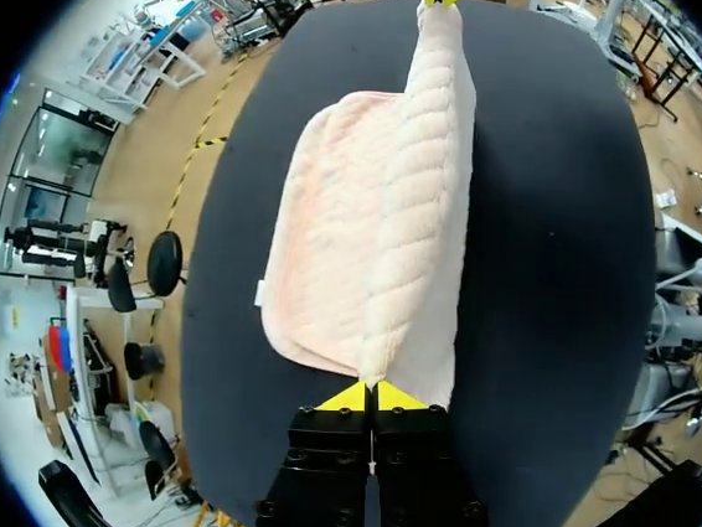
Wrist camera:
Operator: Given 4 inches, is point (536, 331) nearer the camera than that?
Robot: no
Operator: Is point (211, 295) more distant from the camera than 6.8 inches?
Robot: yes
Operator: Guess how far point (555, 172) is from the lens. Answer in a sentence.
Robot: That's 8.8 inches.
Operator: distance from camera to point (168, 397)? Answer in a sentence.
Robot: The depth is 49.8 inches.
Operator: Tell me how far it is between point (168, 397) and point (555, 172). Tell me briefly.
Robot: About 80.5 inches, straight-line.
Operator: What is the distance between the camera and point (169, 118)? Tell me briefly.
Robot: Somewhere near 69.7 inches.
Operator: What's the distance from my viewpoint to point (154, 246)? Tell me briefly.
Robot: Somewhere near 38.2 inches.
